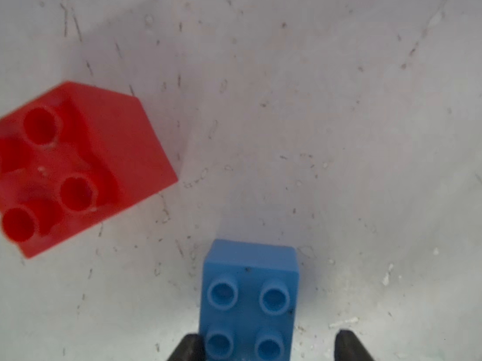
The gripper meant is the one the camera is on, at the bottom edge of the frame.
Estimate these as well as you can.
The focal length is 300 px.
> How far left or right, up or down, and forward or back must the fingertips move to reach the red brick at x=64, y=169? Use a full sentence.
You'd move 5.1 centimeters to the left, 5.7 centimeters up and 0.4 centimeters forward.
> In a straight line, how far is the light-blue brick at x=249, y=282 from the fingertips? Tell me briefly.
I estimate 2.0 centimeters.
